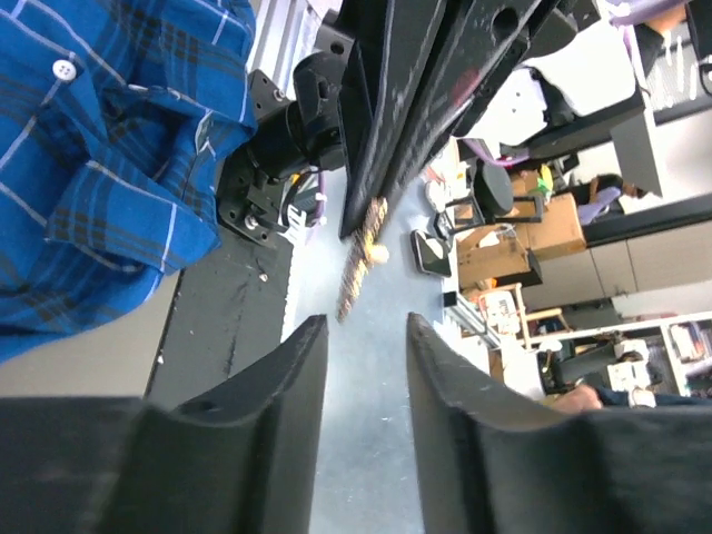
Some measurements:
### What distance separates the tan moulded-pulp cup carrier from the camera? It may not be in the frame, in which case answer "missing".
missing

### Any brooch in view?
yes

